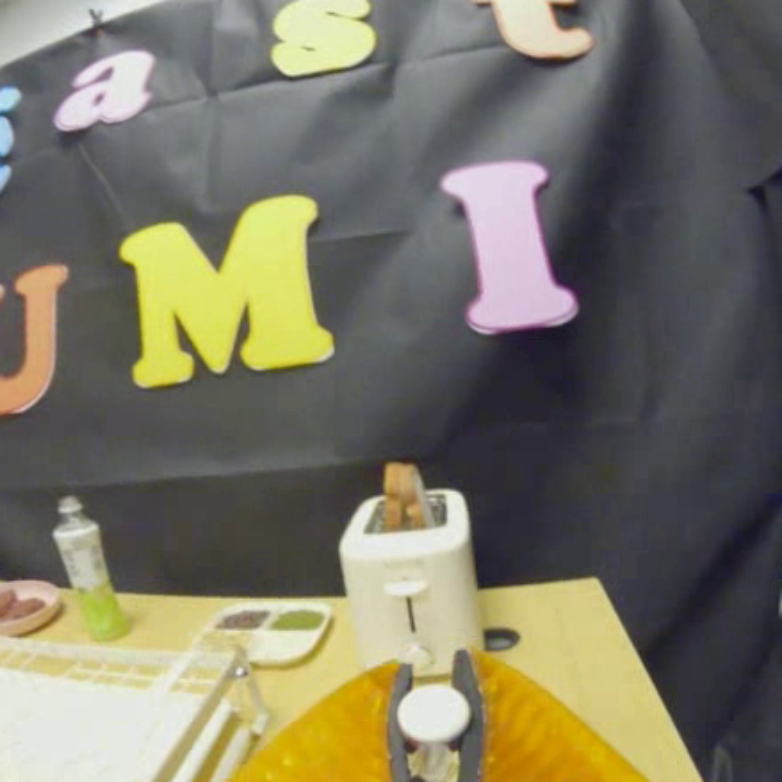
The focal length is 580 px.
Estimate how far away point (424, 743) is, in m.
0.099
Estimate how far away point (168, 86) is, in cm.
76.9
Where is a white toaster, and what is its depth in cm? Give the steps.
Location: (408, 567)
Edge pixels: (346, 592), (474, 577)
Size in the image = sqrt((474 - 346)^2 + (592 - 577)^2) = 129 px
Actual size ≈ 11.7 cm
Depth = focal length * actual size / size in the image = 580 * 11.7 / 129 = 52.6 cm
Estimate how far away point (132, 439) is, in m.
0.835
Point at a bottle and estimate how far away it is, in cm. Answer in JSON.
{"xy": [75, 531], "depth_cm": 59.4}
